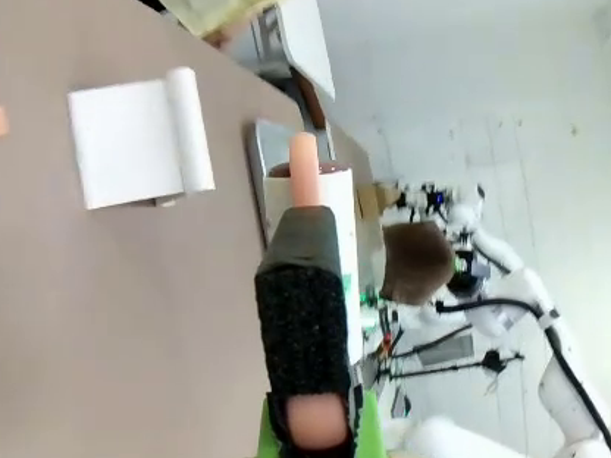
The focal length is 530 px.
### Estimate how far from the lens the spot at pixel (504, 8) is.
3.87m

### Tell me how far into the scene the spot at pixel (594, 21) sits, measured from the camera.
3.82m

### which one is more distant the spot at pixel (60, 316) or the spot at pixel (494, 53)
the spot at pixel (494, 53)

### In this image, which is closer: the spot at pixel (240, 284) or the spot at pixel (406, 124)?
the spot at pixel (240, 284)

### Checking: how far is the spot at pixel (498, 153) from my camera right now?
4.12m

### Can you estimate how far the spot at pixel (240, 284) is from the spot at pixel (406, 124)?
3.96m

